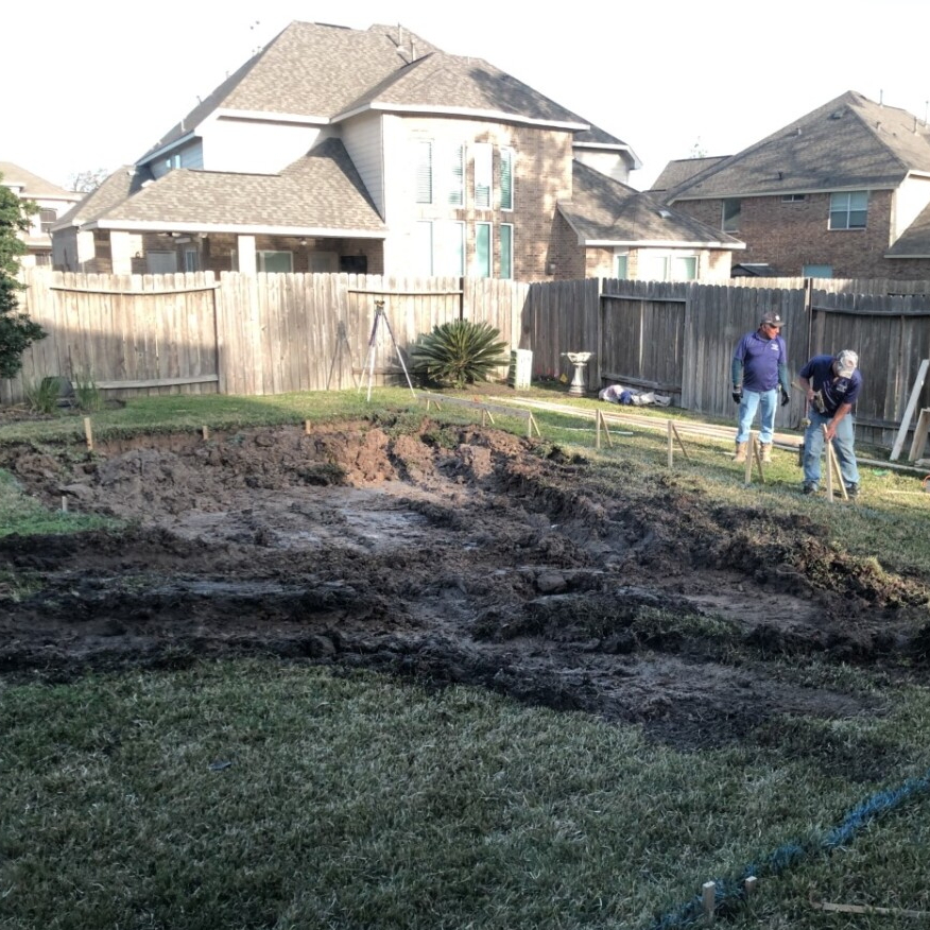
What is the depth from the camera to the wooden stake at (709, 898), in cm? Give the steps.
Edges: (708, 881), (709, 920)
True size across the line of sight ≈ 14.0 cm
Apparent size = √((709 − 708)² + (920 − 881)²) = 39 px
Focal length ≈ 1050 px
Distance = focal length × true size ÷ apparent size = 1050 × 14.0 ÷ 39 = 376.9 cm
